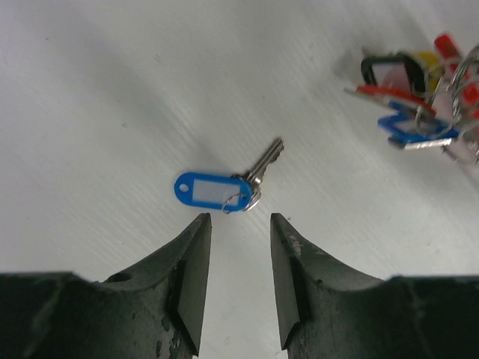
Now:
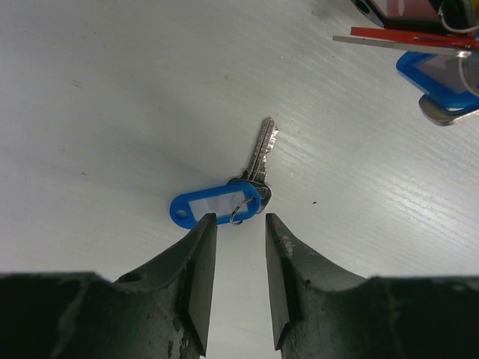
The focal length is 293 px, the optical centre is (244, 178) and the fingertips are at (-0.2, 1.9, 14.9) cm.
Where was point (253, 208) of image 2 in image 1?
[242, 203]
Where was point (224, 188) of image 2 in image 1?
[226, 179]
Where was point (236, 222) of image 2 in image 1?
[226, 211]
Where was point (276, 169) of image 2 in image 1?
[270, 179]
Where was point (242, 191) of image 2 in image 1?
[239, 187]
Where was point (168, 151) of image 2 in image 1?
[197, 133]
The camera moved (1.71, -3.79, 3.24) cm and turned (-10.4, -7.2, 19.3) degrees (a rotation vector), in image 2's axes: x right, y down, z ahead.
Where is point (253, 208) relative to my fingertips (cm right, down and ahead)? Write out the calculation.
In image 1: (242, 203)
Lens distortion: small
Without the rotation = (242, 203) rotated by (10.4, 7.2, -19.3) degrees = (278, 144)
Parallax in y = 144 - 208 = -64 px
Pixels from centre = 144 - 178 = -34 px
Depth = (focal length * move down - pixels from centre * move ahead) / parallax = (293 * (-3.79) - (-34) * 3.24) / (-64) = (-1110.47 - (-110.16)) / (-64) = -1000.31 / (-64) = 15.6 cm
Right of the camera = (x - centre x) * depth / focal length = (253 - 244) * 15.6 / 293 = 0.5 cm
Down from the camera = (y - centre y) * depth / focal length = (208 - 178) * 15.6 / 293 = 1.6 cm
Offset = (right, down, depth) - fingertips = (0.5, 1.6, 15.6) - (-0.2, 1.9, 14.9) = (0.7, -0.3, 0.7) cm
Would the fingertips close on that exact spot? maybe
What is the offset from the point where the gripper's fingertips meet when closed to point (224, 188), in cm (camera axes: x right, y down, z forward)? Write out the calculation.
In image 1: (226, 179)
Lens distortion: small
Without the rotation = (226, 179) rotated by (10.4, 7.2, -19.3) degrees = (255, 126)
Parallax in y = 126 - 188 = -62 px
Pixels from centre = 126 - 178 = -52 px
Depth = (focal length * move down - pixels from centre * move ahead) / parallax = (293 * (-3.79) - (-52) * 3.24) / (-62) = (-1110.47 - (-168.48)) / (-62) = -941.99 / (-62) = 15.2 cm
Right of the camera = (x - centre x) * depth / focal length = (224 - 244) * 15.2 / 293 = -1.0 cm
Down from the camera = (y - centre y) * depth / focal length = (188 - 178) * 15.2 / 293 = 0.5 cm
Offset = (right, down, depth) - fingertips = (-1.0, 0.5, 15.2) - (-0.2, 1.9, 14.9) = (-0.8, -1.4, 0.3) cm
Would the fingertips close on that exact spot? maybe
